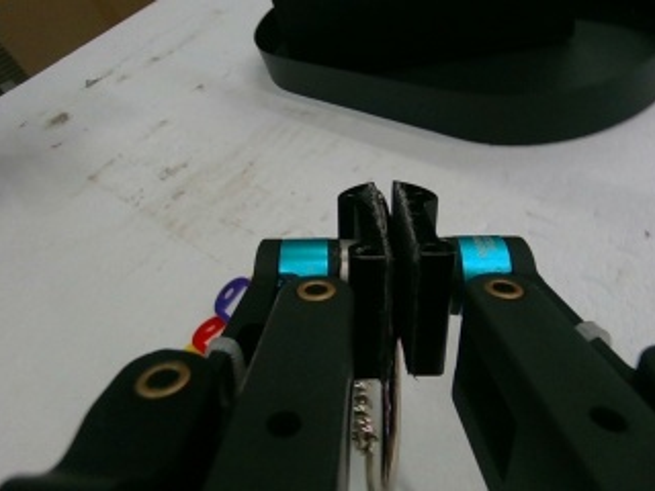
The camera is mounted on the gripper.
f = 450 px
Input: So how far away from us is the spot at pixel (426, 91) in this picture (inches)?
Output: 9.1
Input: I'm checking: the spot at pixel (457, 440) further than 8 inches from the camera?
Output: No.
Input: Distance of the spot at pixel (606, 35) from camera < 7.3 inches?
Output: No.
